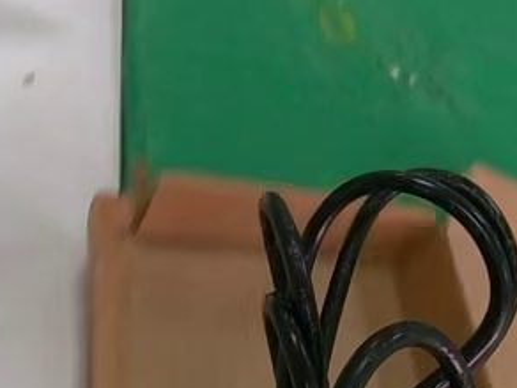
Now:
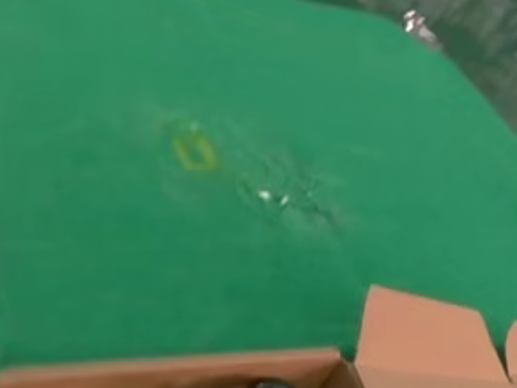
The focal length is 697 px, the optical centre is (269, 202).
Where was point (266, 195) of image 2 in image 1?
[396, 73]
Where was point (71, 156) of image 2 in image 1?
[228, 11]
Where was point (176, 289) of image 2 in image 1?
[303, 140]
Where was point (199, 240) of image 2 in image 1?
[329, 102]
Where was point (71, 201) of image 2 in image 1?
[224, 50]
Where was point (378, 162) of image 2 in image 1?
[510, 57]
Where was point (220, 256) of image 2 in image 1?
[345, 119]
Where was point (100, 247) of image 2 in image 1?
[243, 94]
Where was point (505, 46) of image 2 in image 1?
out of view
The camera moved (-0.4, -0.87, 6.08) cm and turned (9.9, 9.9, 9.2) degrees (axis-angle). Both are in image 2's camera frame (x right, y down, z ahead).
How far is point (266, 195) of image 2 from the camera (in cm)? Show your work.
Match in image 1: (396, 73)
Lens distortion: small
Without the rotation = (396, 73) rotated by (-9.9, -9.9, -9.2) degrees = (261, 187)
Disparity in y = 187 - 195 = -8 px, too small to triangulate
Depth by eye: about 52.6 cm
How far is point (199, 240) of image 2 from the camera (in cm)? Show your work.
Match in image 1: (329, 102)
Lens distortion: small
Without the rotation = (329, 102) rotated by (-9.9, -9.9, -9.2) degrees = (201, 224)
Disparity in y = 224 - 240 = -16 px
Pixels from centre = 224 - 202 = 22 px
Depth = (focal length * move down - pixels from centre * move ahead) / disparity = (697 * (-0.87) - 22 * 6.08) / (-16) = (-606.39 - 133.76) / (-16) = -740.15 / (-16) = 46.3 cm
